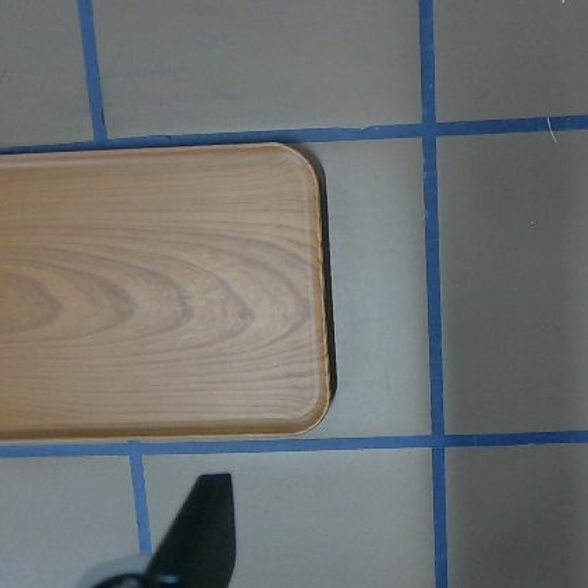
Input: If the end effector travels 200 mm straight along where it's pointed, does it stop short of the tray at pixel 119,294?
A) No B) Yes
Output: B
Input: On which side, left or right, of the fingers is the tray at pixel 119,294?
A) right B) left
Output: B
